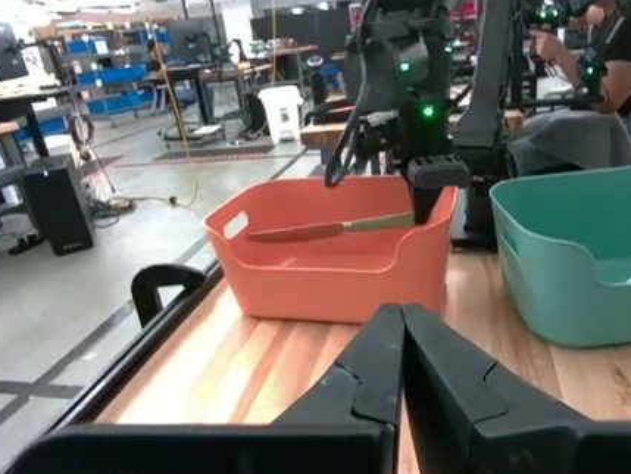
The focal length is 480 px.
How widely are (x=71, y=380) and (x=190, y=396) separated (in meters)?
1.876

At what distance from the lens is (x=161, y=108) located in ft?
19.915

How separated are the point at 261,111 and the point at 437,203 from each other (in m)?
5.412

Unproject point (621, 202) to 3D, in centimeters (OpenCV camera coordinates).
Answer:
(35.8, -4.1, 52.5)

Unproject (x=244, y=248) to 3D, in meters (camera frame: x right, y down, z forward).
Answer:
(-0.089, 0.014, 0.624)

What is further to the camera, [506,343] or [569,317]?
[506,343]

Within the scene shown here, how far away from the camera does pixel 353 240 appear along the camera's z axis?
2.169 feet

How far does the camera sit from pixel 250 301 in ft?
1.812

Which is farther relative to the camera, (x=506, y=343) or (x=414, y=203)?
(x=414, y=203)

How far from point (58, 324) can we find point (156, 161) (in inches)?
126.38

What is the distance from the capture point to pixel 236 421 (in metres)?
0.430

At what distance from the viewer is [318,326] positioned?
0.539 metres

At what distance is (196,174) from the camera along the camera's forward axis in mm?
4846

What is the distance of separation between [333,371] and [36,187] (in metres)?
3.737

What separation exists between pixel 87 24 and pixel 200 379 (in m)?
5.595

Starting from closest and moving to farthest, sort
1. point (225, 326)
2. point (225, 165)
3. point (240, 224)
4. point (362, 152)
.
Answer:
1. point (362, 152)
2. point (225, 326)
3. point (240, 224)
4. point (225, 165)

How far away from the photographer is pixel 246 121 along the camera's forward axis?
571.5 centimetres

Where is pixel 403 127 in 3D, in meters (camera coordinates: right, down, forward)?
(0.093, -0.115, 0.495)

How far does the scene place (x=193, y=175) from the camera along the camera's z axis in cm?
480.0

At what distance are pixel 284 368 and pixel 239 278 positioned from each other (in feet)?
0.388

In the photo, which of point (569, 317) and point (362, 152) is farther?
point (362, 152)

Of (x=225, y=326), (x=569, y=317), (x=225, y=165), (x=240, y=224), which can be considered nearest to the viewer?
(x=569, y=317)

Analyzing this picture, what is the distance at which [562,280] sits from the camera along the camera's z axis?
1.293ft
